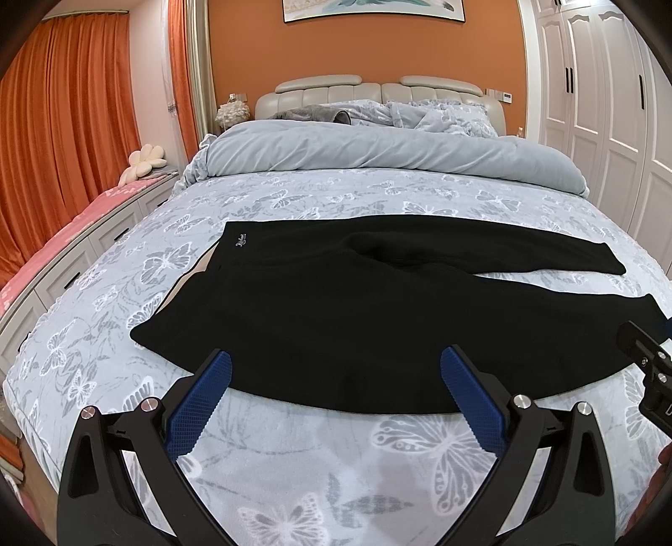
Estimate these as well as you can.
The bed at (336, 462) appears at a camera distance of 17.0 cm.
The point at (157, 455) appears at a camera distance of 4.4 cm.
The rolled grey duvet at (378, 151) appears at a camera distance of 85.2 cm.
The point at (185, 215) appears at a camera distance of 66.0 cm.
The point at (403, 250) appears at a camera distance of 35.6 cm.
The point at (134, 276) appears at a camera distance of 41.5 cm.
